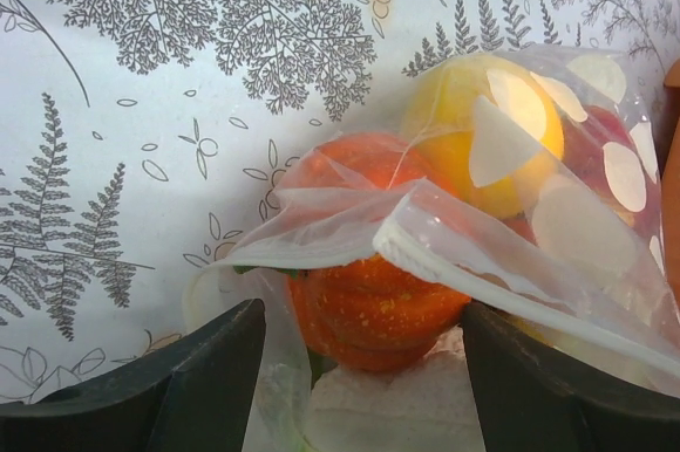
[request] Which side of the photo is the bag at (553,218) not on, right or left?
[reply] Left
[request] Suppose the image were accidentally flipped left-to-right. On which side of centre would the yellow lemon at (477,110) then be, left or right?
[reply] Left
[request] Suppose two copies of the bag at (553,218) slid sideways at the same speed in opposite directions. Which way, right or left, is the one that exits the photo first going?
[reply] Right
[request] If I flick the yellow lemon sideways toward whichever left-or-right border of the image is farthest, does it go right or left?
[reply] Left
